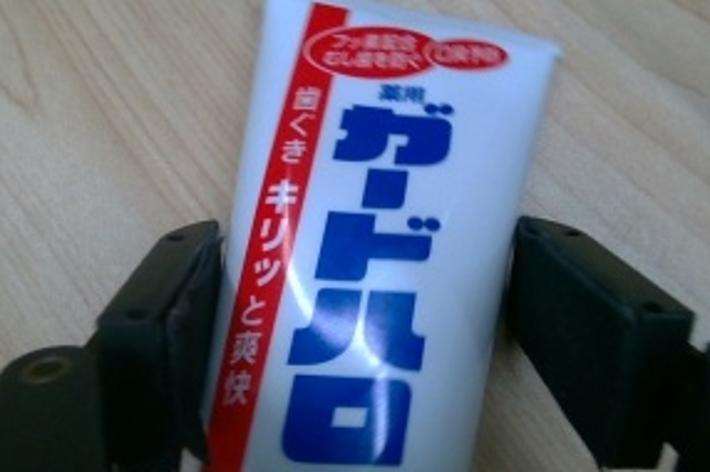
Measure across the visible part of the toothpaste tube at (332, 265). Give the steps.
Real span ≈ 4.4 cm
Opposite edges: (223, 248), (500, 292)
Span in the image = √((500 − 223)² + (292 − 248)²) = 280 px
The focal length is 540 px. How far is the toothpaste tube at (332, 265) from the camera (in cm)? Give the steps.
Distance from the camera = focal length × real span ÷ span in the image = 540 × 4.4 ÷ 280 = 8.5 cm
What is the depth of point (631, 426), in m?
0.07
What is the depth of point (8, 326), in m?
0.11
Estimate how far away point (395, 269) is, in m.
0.08
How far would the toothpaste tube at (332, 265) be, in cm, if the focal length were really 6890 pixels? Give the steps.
Distance from the camera = focal length × real span ÷ span in the image = 6890 × 4.4 ÷ 280 = 108.3 cm
